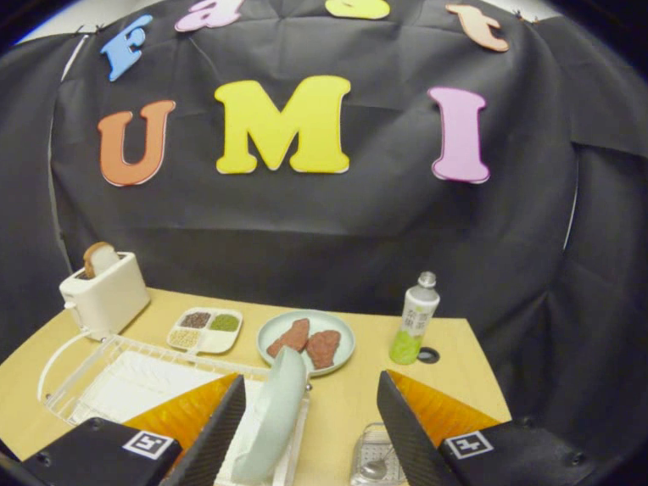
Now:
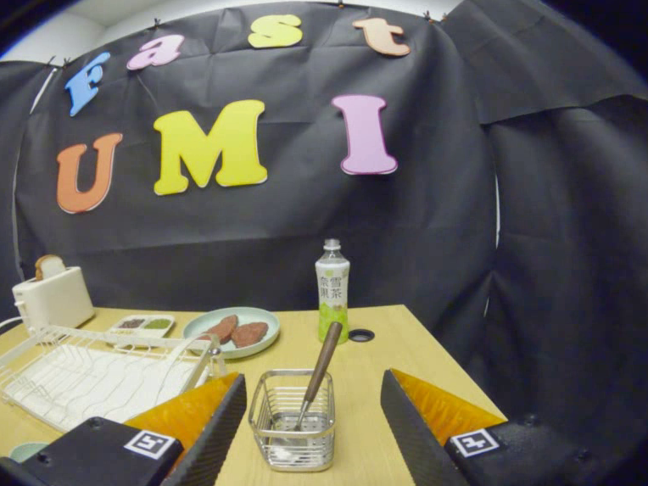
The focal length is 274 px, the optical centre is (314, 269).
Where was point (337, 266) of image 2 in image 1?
[429, 304]
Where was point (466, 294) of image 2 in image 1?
[518, 308]
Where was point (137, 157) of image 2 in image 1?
[195, 129]
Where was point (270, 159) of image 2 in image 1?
[353, 148]
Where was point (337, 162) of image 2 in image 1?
[427, 162]
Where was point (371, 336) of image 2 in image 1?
[436, 356]
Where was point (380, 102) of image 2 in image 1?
[480, 101]
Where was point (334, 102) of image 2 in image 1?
[431, 93]
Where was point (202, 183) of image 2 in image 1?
[273, 165]
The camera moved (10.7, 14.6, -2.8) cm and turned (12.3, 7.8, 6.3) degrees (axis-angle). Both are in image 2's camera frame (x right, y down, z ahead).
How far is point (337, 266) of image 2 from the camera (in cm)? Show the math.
Match in image 1: (429, 304)
Lens distortion: too large to triangulate
Depth by eye ≈ 45.7 cm
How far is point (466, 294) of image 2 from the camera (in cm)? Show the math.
Match in image 1: (518, 308)
Lens distortion: too large to triangulate
Depth by eye ≈ 79.1 cm
